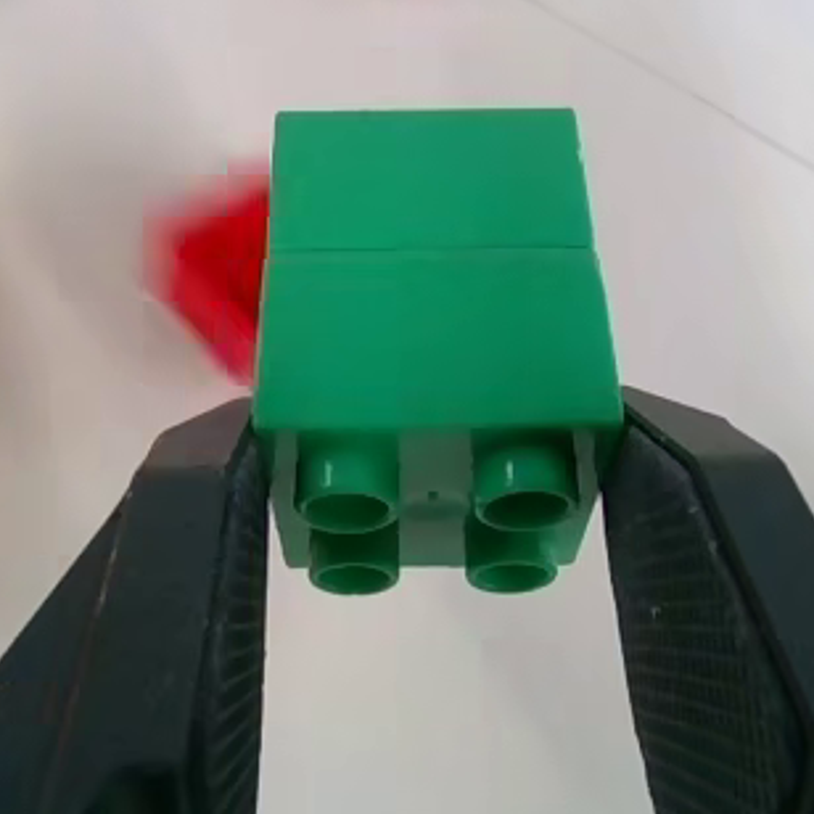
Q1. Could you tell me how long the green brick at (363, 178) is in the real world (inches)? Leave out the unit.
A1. 1.2

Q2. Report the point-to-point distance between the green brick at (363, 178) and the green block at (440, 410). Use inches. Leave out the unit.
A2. 1.1

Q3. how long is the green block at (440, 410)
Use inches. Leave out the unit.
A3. 1.8

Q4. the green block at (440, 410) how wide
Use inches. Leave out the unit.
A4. 1.2

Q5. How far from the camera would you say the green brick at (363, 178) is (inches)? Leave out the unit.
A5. 4.1

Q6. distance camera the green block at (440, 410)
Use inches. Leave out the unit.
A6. 3.5

